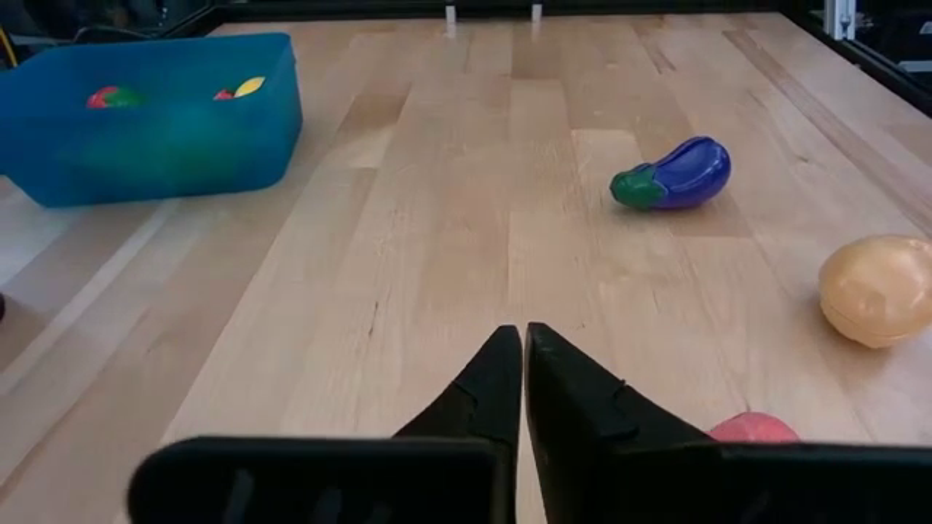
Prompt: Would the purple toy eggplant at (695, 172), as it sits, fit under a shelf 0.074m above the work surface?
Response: yep

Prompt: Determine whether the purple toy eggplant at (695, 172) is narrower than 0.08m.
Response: yep

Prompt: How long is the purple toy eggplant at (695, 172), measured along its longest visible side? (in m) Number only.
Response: 0.066

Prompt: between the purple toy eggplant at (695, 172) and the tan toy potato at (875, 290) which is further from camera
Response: purple toy eggplant

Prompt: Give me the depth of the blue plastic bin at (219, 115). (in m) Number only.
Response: 0.278

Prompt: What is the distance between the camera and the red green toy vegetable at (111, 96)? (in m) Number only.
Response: 0.344

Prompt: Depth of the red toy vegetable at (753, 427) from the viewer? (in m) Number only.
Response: 0.156

